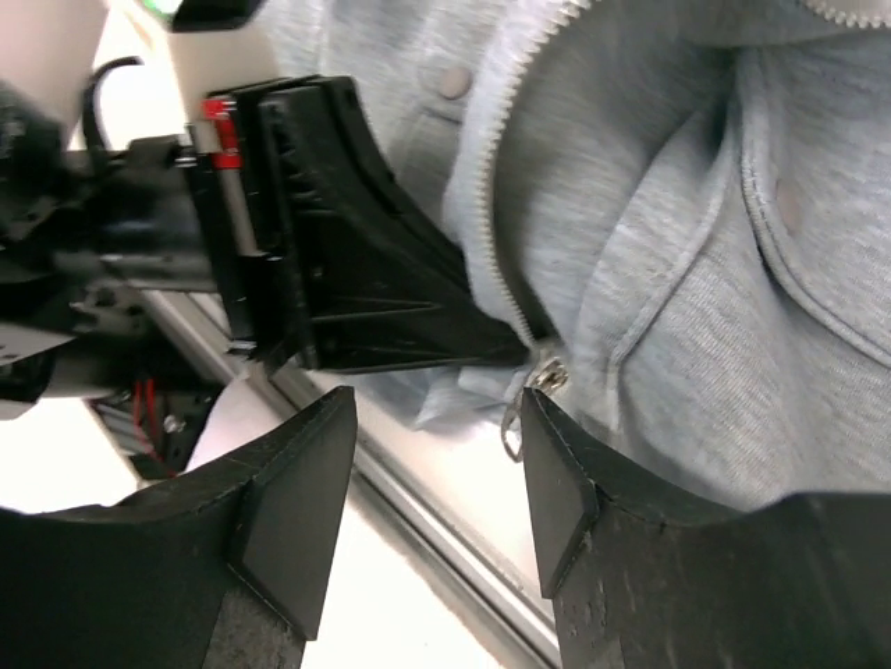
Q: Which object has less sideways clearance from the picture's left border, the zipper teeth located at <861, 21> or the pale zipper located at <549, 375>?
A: The pale zipper
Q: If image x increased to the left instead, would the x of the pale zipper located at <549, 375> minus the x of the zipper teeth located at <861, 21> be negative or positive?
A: Positive
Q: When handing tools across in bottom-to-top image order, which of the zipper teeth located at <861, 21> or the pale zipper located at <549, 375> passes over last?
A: The zipper teeth
